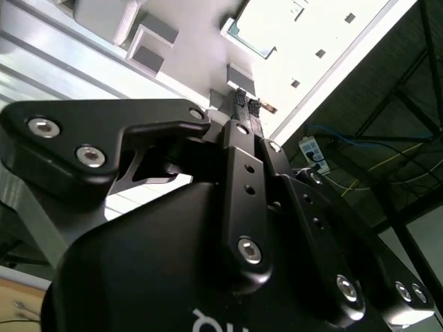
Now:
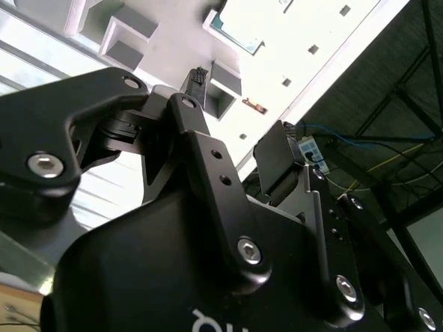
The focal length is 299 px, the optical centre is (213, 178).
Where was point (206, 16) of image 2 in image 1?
[223, 24]
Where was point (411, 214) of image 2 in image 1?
[410, 212]
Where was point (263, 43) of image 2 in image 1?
[275, 48]
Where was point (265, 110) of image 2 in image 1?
[275, 109]
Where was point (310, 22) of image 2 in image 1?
[318, 28]
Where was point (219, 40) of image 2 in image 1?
[235, 45]
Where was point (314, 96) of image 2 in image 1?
[321, 97]
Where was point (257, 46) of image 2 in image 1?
[270, 51]
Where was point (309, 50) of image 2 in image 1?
[316, 54]
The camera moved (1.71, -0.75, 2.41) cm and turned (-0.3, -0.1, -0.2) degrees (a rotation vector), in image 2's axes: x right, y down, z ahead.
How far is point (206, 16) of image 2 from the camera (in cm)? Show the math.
In image 1: (223, 24)
Lens distortion: small
Without the rotation = (223, 24) rotated by (0.3, 0.1, 0.2) degrees = (224, 22)
Parallax in x = 224 - 206 = 18 px
Pixels from centre = 224 - 213 = 11 px
Depth = (focal length · move right - pixels from centre · move ahead) / parallax = (299 · 1.71 - 11 · 2.41) / 18 = (511.29 - 26.51) / 18 = 484.78 / 18 = 26.9 cm
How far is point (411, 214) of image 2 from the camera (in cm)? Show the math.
In image 1: (410, 212)
Lens distortion: small
Without the rotation = (410, 212) rotated by (0.3, 0.1, 0.2) degrees = (411, 211)
Parallax in y = 211 - 214 = -3 px, too small to triangulate
Estimated depth ≈ 123.9 cm
